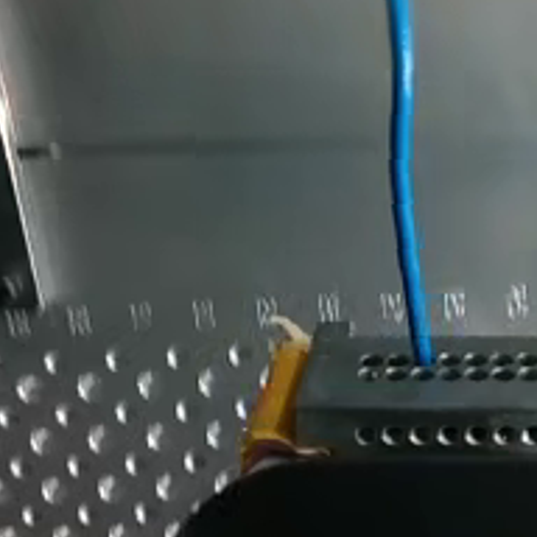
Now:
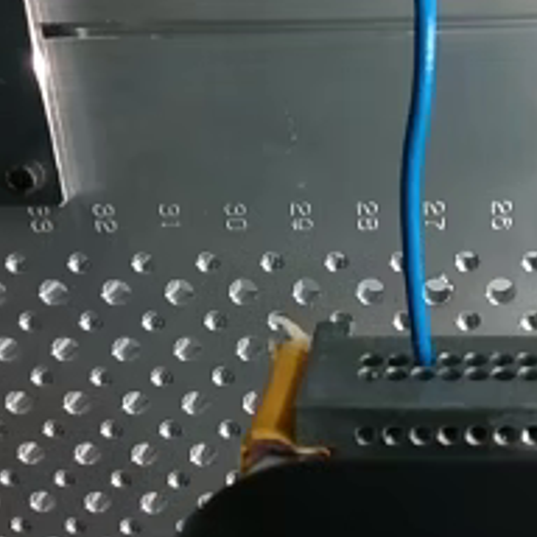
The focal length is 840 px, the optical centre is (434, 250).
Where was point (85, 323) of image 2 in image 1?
[60, 414]
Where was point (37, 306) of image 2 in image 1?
[14, 401]
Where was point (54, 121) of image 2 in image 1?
[30, 234]
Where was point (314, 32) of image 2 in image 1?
[274, 148]
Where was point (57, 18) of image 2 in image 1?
[32, 143]
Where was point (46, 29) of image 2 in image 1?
[21, 152]
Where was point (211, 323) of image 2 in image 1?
[181, 411]
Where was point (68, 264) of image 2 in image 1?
[43, 361]
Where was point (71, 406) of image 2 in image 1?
[48, 493]
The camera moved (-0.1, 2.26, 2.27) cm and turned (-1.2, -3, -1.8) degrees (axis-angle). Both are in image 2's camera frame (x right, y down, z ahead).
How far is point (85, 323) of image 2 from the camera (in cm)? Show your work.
Match in image 1: (60, 414)
Lens distortion: small
Without the rotation = (60, 414) rotated by (1.2, 3, 1.8) degrees = (108, 382)
Parallax in y = 382 − 323 = 59 px
Pixels from centre = 382 − 250 = 132 px
Depth = (focal length × move down − pixels from centre × move ahead) ÷ parallax = (840 × 2.26 − 132 × 2.27) ÷ 59 = (1898.4 − 299.64) ÷ 59 = 1598.76 ÷ 59 = 27.1 cm
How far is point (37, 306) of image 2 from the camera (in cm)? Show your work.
Match in image 1: (14, 401)
Lens distortion: small
Without the rotation = (14, 401) rotated by (1.2, 3, 1.8) degrees = (65, 367)
Parallax in y = 367 − 306 = 61 px
Pixels from centre = 367 − 250 = 117 px
Depth = (focal length × move down − pixels from centre × move ahead) ÷ parallax = (840 × 2.26 − 117 × 2.27) ÷ 61 = (1898.4 − 265.59) ÷ 61 = 1632.81 ÷ 61 = 26.8 cm
